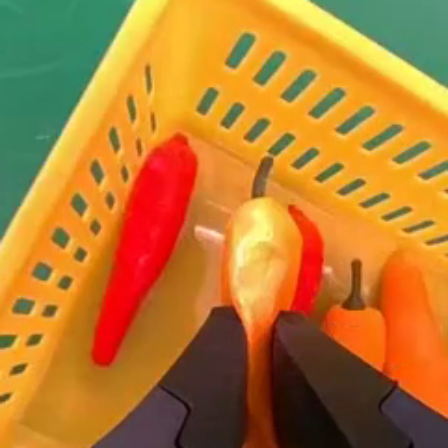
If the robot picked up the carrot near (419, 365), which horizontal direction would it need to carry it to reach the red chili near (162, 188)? left
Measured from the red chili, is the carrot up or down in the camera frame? down
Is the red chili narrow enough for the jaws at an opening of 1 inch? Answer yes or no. yes
